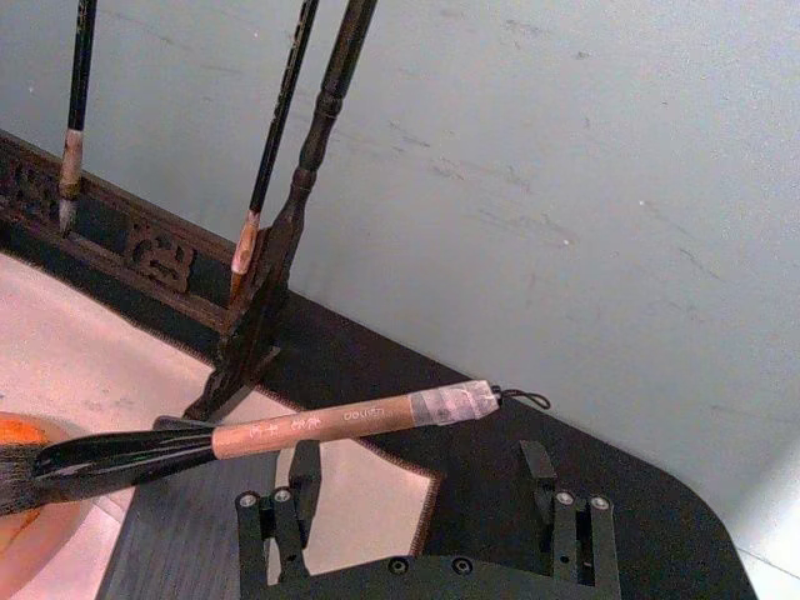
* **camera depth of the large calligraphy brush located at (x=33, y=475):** 19.5 cm.
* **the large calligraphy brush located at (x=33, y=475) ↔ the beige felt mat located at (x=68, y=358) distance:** 13.8 cm.
